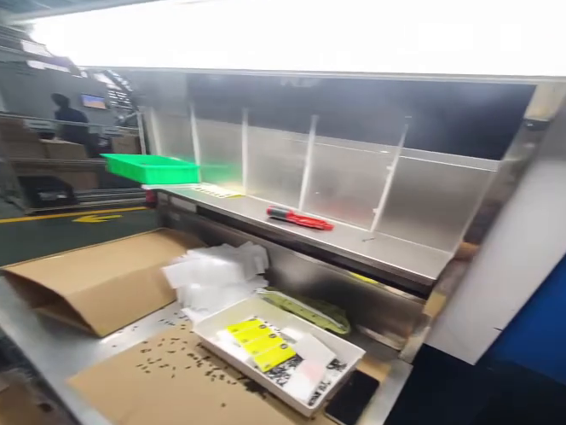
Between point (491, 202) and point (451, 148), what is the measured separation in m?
0.150

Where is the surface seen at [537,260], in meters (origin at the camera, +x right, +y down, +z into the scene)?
(0.467, 0.111, 0.424)

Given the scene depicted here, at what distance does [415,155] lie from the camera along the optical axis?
0.534 meters

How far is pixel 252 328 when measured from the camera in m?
0.730

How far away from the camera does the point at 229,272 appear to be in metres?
0.855

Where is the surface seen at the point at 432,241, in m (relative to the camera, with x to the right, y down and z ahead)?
(0.319, 0.078, 0.543)

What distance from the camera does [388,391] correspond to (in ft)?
1.745

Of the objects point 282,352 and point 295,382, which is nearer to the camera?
point 295,382

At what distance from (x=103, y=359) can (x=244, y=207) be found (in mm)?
600

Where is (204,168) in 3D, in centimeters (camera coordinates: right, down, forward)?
(-23.6, -17.6, 98.9)

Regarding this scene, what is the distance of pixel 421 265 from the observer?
22.31 inches

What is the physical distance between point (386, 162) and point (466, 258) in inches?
12.12

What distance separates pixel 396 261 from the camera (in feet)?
1.989

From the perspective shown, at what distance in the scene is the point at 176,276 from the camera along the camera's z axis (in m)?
0.845

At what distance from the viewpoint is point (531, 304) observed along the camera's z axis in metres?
0.446

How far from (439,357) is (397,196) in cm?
54.6

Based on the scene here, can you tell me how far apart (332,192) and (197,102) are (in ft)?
1.770

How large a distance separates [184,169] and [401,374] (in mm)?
981

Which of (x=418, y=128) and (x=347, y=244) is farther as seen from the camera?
(x=347, y=244)

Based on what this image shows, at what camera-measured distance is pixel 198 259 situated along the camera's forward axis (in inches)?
34.89
